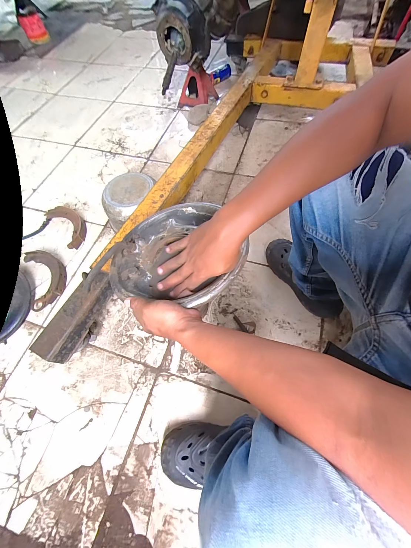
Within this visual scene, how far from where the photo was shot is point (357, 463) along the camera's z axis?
15.5 centimetres

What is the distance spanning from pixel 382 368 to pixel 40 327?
837 millimetres

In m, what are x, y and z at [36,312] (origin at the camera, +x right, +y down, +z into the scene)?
(-0.523, 0.119, 0.701)

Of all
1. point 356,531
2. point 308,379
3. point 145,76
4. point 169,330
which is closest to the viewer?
point 356,531

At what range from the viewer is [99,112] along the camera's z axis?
1162 mm

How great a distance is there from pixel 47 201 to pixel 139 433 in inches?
35.45

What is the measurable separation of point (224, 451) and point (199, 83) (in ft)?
4.517

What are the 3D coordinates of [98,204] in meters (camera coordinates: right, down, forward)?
(-0.423, -0.277, 0.895)

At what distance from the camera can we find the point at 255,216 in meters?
0.292

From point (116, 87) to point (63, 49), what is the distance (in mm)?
590

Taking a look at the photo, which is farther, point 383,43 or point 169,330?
point 383,43

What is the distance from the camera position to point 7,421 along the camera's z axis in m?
0.583

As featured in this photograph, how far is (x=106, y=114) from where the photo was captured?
1147 mm

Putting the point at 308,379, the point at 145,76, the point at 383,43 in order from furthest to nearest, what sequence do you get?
the point at 145,76, the point at 383,43, the point at 308,379

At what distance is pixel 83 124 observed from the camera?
1.133m

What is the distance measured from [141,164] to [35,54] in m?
1.344

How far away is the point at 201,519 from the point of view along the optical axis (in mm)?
195

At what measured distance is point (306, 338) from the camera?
63.6cm

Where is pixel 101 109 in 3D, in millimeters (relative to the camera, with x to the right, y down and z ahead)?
(-541, -858, 1178)

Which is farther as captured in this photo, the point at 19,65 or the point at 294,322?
the point at 19,65

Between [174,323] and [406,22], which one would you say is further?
[406,22]

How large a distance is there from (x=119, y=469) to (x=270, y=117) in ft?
4.814

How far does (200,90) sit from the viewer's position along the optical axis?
109.8 centimetres
